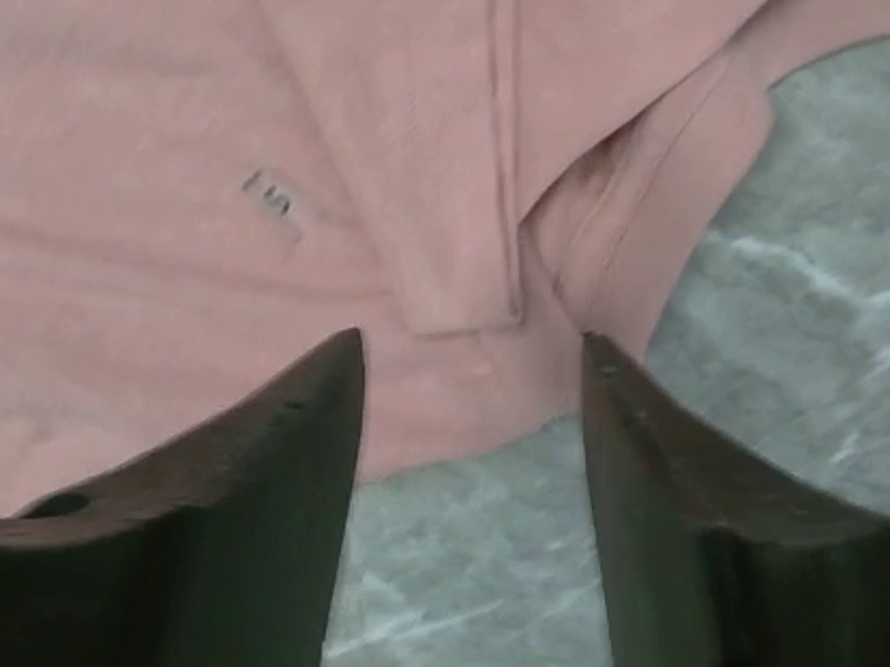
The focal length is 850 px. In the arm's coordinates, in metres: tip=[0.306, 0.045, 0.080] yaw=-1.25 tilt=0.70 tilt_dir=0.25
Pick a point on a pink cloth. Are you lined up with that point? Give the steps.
Pink cloth: at (217, 50)
Going straight down, the gripper lands at: (466, 277)
Gap right in the picture ≈ -0.060 m
Gap up in the picture ≈ 0.057 m
Picture right, in the arm's axes = (cos(yaw), sin(yaw)) = (cos(-1.25), sin(-1.25)) = (0.315, -0.949)
Picture up, in the arm's axes = (-sin(yaw), cos(yaw)) = (0.949, 0.315)
Move = gap right * picture right + gap up * picture up = -0.060 * (0.315, -0.949) + 0.057 * (0.949, 0.315) = (0.035, 0.075) m
New position = tip + move = (0.306, 0.045) + (0.035, 0.075) = (0.341, 0.120) m
Distance to move = sqrt(0.035^2 + 0.075^2) = 0.083 m
Lined up (within 0.02 m)? 0.083 >= 0.02, so no
